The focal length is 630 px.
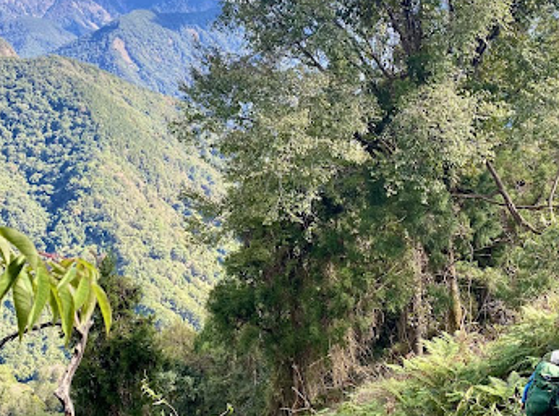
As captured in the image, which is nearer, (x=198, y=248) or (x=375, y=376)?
(x=375, y=376)

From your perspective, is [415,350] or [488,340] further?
[415,350]

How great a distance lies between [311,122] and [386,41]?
3.93 metres

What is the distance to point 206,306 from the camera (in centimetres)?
1821

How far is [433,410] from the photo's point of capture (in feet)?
26.3

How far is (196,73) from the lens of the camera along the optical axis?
17.9 meters

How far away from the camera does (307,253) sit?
17.7 m

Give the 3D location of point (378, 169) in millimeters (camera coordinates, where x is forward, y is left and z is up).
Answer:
(16143, -2519, 976)

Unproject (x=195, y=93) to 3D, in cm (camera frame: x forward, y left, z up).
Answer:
(1775, 233, 316)

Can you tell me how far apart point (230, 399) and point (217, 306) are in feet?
19.6

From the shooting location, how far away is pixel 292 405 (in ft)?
55.5

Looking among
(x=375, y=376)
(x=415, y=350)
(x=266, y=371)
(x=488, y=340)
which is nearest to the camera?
(x=488, y=340)

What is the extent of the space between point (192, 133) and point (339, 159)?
14.9 ft

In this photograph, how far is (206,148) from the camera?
59.2 feet

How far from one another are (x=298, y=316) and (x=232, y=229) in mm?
3099

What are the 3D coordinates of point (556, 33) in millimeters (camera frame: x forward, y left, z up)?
(16766, -7274, 4573)

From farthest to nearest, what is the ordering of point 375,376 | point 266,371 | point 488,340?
point 266,371 → point 375,376 → point 488,340

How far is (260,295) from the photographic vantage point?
1766cm

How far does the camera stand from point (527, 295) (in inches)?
485

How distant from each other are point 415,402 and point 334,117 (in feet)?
28.4

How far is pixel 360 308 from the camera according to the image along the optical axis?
1715 cm

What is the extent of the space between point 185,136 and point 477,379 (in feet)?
39.6

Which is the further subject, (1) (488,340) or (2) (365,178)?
(2) (365,178)
